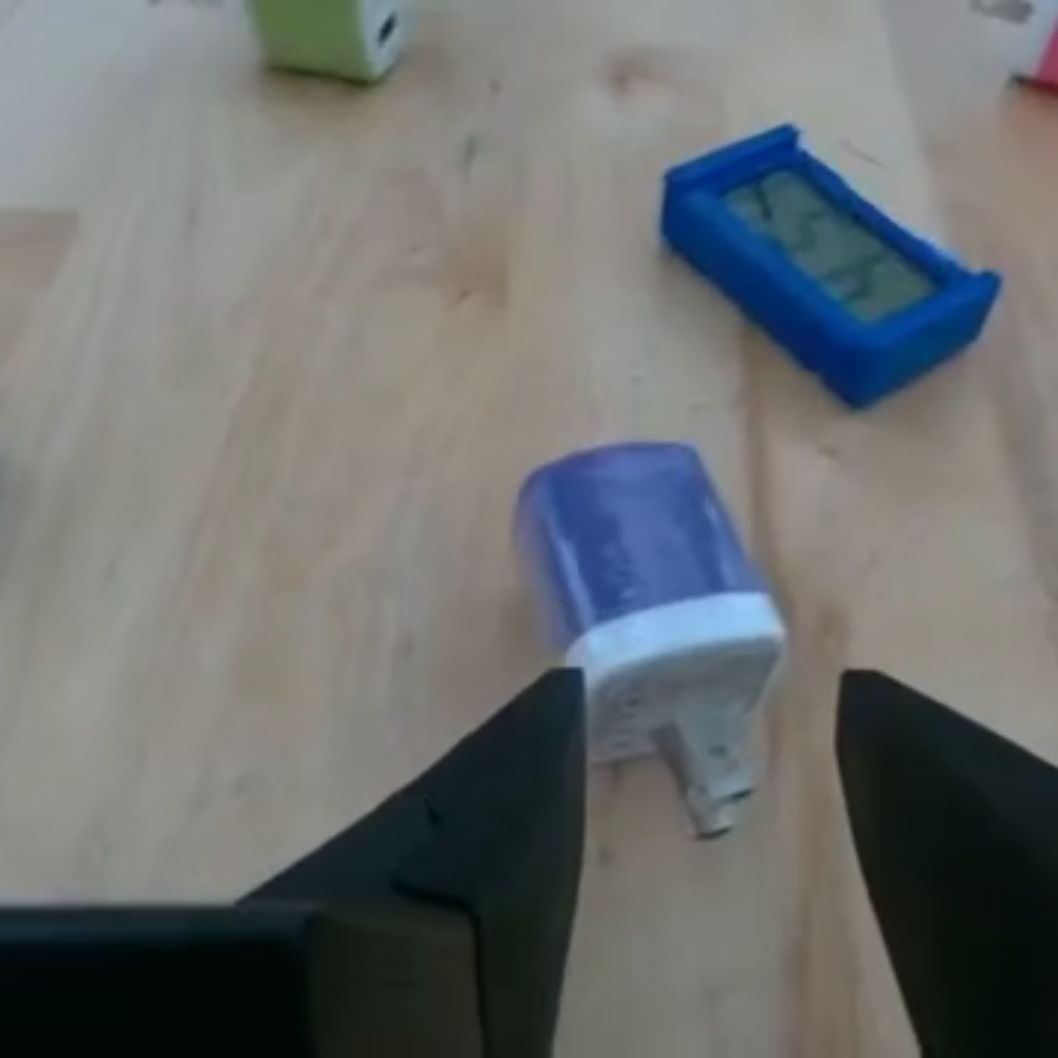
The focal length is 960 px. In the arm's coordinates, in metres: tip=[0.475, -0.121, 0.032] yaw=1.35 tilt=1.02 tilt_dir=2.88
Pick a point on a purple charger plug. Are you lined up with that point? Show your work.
Purple charger plug: at (650, 617)
Going straight down, the gripper lands at: (682, 805)
Gap right in the picture ≈ -0.007 m
Gap up in the picture ≈ 0.012 m
Picture right, in the arm's axes = (cos(yaw), sin(yaw)) = (cos(1.35), sin(1.35)) = (0.219, 0.976)
Picture up, in the arm's axes = (-sin(yaw), cos(yaw)) = (-0.976, 0.219)
Move = gap right * picture right + gap up * picture up = -0.007 * (0.219, 0.976) + 0.012 * (-0.976, 0.219) = (-0.013, -0.004) m
Target = tip + move = (0.475, -0.121) + (-0.013, -0.004) = (0.462, -0.125) m
Distance to move = sqrt((-0.013)^2 + (-0.004)^2) = 0.014 m
Lined up (within 0.02 m)? 0.014 < 0.02, so yes
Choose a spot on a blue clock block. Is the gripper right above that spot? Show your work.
Blue clock block: at (828, 262)
Going straight down, the gripper lands at: (682, 805)
Gap right in the picture ≈ 0.029 m
Gap up in the picture ≈ 0.102 m
Picture right, in the arm's axes = (cos(yaw), sin(yaw)) = (cos(1.35), sin(1.35)) = (0.219, 0.976)
Picture up, in the arm's axes = (-sin(yaw), cos(yaw)) = (-0.976, 0.219)
Move = gap right * picture right + gap up * picture up = 0.029 * (0.219, 0.976) + 0.102 * (-0.976, 0.219) = (-0.093, 0.051) m
Target = tip + move = (0.475, -0.121) + (-0.093, 0.051) = (0.382, -0.070) m
Distance to move = sqrt((-0.093)^2 + 0.051^2) = 0.106 m
Lined up (within 0.02 m)? 0.106 >= 0.02, so no
